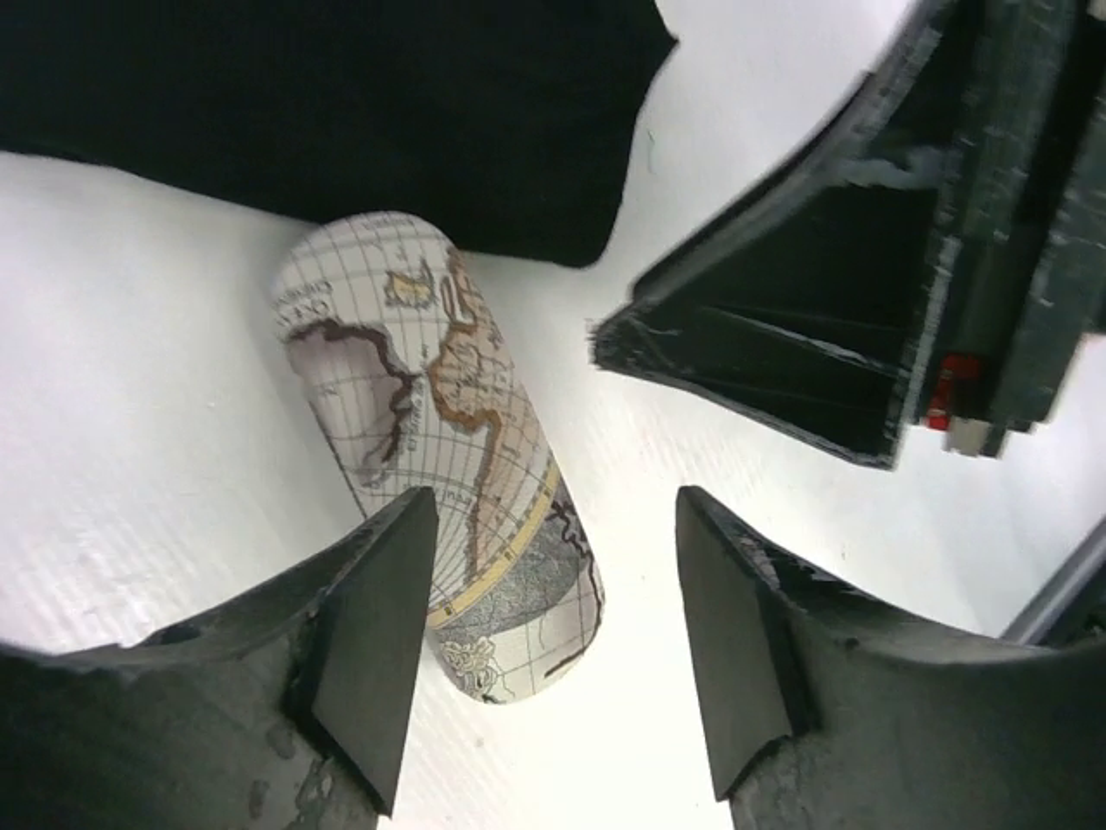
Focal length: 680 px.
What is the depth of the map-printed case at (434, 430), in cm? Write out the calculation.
True size ≈ 15.1 cm
Edge pixels: (333, 223), (556, 678)
Size in pixels = √((556 − 333)² + (678 − 223)²) = 507 px
Distance = focal length × true size / size in pixels = 680 × 15.1 / 507 = 20.3 cm
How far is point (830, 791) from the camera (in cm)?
6.8
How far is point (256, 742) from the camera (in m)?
0.061
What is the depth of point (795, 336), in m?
0.150
